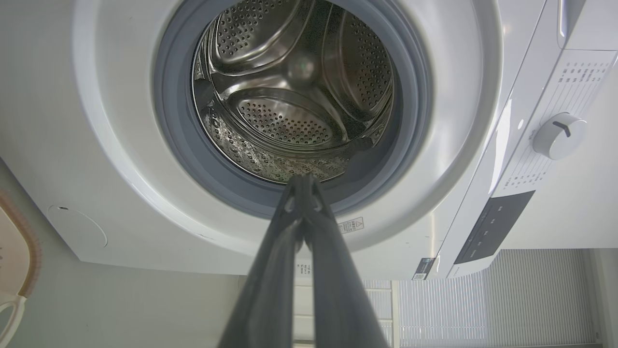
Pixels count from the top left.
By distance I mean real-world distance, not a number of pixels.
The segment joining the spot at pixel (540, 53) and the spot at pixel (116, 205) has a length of 59.2 centimeters.
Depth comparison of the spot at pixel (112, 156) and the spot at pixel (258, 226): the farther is the spot at pixel (258, 226).
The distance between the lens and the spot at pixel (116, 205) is 37.2 centimeters.
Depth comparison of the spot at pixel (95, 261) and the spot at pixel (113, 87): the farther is the spot at pixel (95, 261).
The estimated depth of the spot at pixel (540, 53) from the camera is 23.7 centimeters.
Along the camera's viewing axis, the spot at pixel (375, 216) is 38.2 centimeters out.
